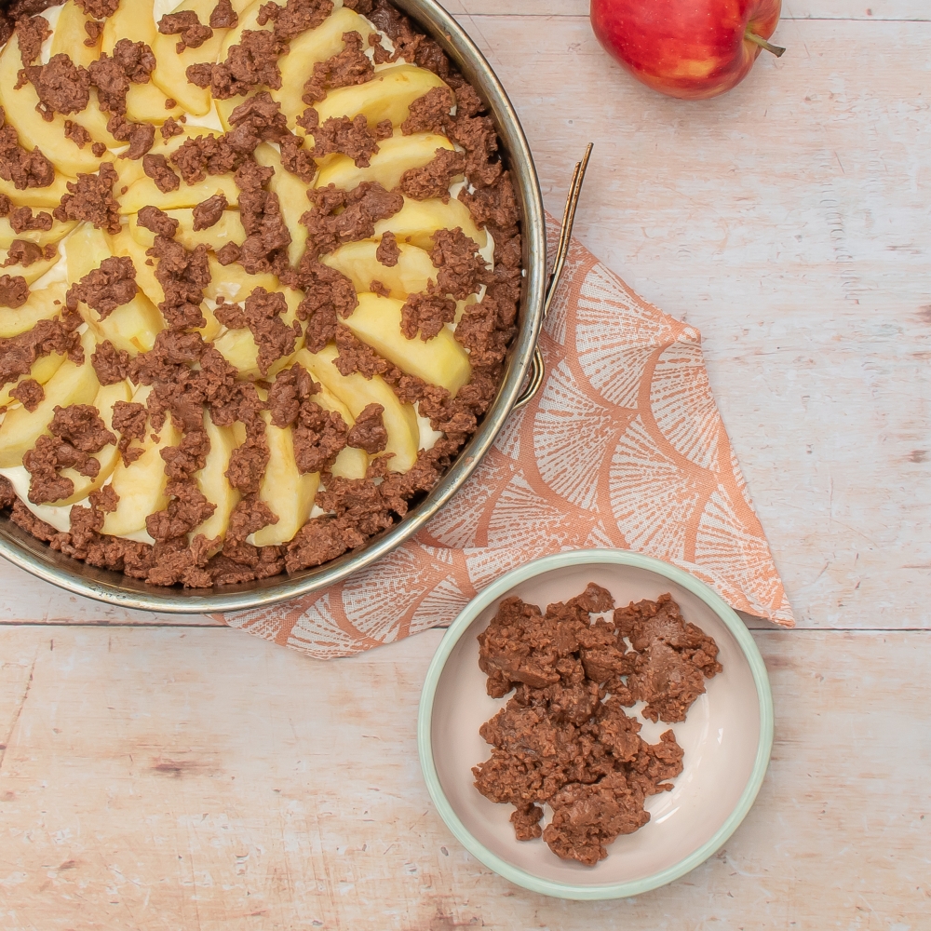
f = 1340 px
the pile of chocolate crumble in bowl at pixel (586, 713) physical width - 10.1 centimeters.
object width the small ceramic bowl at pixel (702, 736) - 14.5 centimeters.
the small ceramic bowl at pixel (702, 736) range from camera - 56.5 centimeters.
